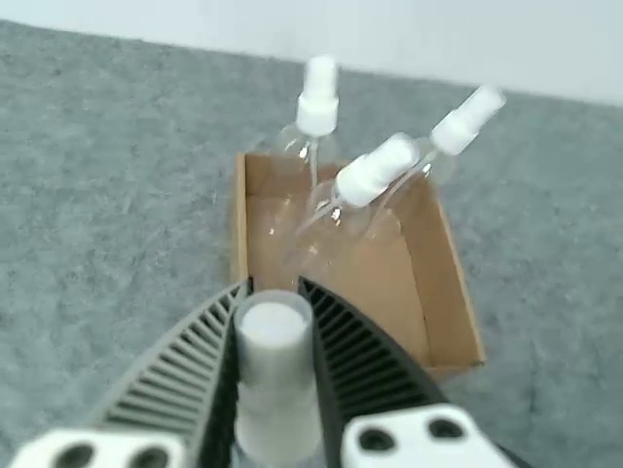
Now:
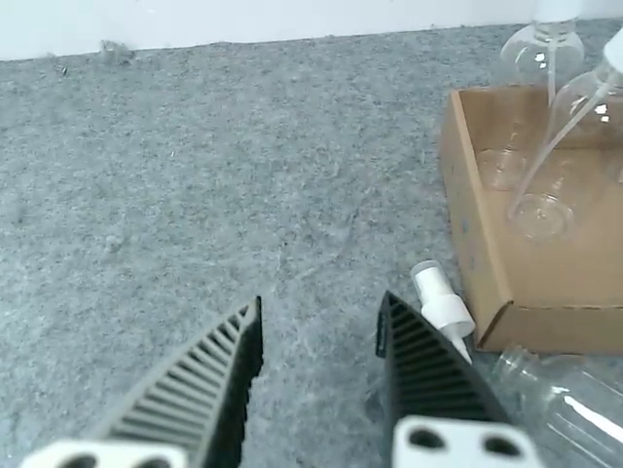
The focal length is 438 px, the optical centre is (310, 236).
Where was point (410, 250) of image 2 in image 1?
[190, 295]
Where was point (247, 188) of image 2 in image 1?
[25, 219]
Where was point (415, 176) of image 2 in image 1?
[205, 219]
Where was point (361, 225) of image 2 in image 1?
[146, 269]
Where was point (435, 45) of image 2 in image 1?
[242, 73]
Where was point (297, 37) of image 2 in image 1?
[100, 34]
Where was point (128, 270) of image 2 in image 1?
out of view
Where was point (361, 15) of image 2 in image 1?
[172, 27]
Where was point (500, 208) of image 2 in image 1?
[273, 256]
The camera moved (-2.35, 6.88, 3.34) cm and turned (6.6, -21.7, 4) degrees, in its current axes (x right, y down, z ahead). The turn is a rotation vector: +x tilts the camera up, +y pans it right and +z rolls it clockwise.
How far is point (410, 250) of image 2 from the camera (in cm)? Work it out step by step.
Match in image 1: (190, 295)
Lens distortion: small
Corrected for the turn = (190, 295) rotated by (-6.6, 21.7, -4) degrees = (364, 348)
Shift in y = 348 - 250 = 98 px
Pixels from centre = 348 - 236 = 112 px
Depth = (focal length * move down - pixels from centre * move ahead) / shift = (438 * 6.88 - 112 * 3.34) / 98 = (3013.44 - 374.08) / 98 = 2639.36 / 98 = 26.9 cm
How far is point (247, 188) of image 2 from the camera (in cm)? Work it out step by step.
Match in image 1: (25, 219)
Lens distortion: small
Corrected for the turn = (25, 219) rotated by (-6.6, 21.7, -4) degrees = (223, 281)
Shift in y = 281 - 188 = 93 px
Pixels from centre = 281 - 236 = 45 px
Depth = (focal length * move down - pixels from centre * move ahead) / shift = (438 * 6.88 - 45 * 3.34) / 93 = (3013.44 - 150.3) / 93 = 2863.14 / 93 = 30.8 cm
